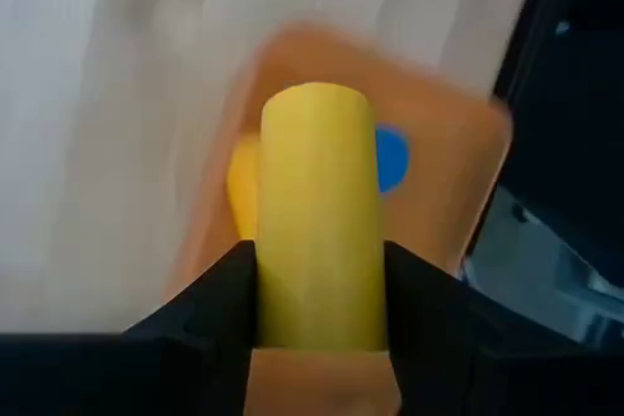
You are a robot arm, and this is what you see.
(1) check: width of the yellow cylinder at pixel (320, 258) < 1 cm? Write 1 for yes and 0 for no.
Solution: 0
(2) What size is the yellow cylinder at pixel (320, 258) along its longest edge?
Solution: 5.8 cm
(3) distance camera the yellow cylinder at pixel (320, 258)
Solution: 8.4 cm
